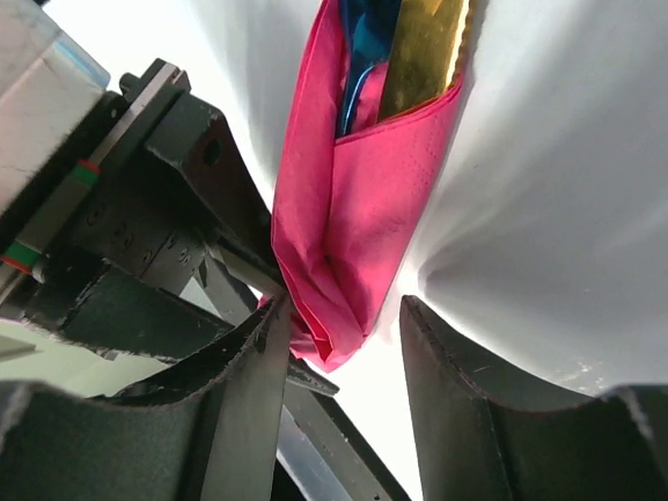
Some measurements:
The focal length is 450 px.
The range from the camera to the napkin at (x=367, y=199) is 14.1 centimetres.
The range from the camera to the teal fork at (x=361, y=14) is 10.8 centimetres.
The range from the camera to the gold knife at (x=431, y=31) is 9.3 centimetres.
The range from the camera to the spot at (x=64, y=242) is 11.3 centimetres.
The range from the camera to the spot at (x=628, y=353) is 9.8 centimetres.
